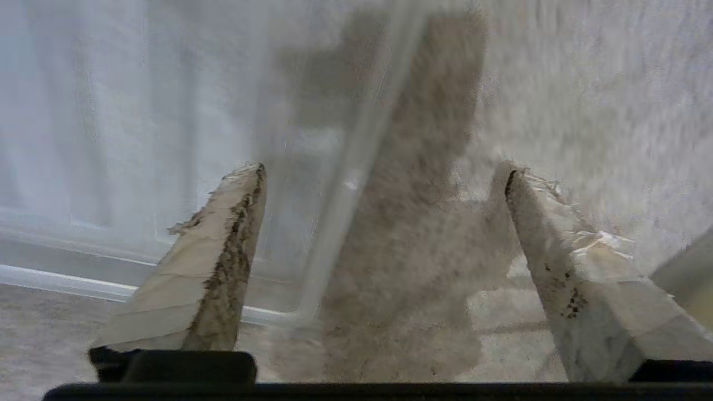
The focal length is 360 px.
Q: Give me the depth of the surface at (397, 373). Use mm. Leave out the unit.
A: 224
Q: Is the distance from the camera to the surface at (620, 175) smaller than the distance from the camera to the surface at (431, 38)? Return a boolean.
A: false
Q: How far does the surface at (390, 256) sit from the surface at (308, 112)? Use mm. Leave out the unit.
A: 74
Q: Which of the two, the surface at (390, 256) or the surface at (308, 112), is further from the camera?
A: surface at (390, 256)
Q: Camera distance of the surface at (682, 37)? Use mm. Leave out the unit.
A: 104
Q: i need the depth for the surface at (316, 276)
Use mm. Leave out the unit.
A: 168
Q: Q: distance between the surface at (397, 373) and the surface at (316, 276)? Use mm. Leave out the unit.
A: 103
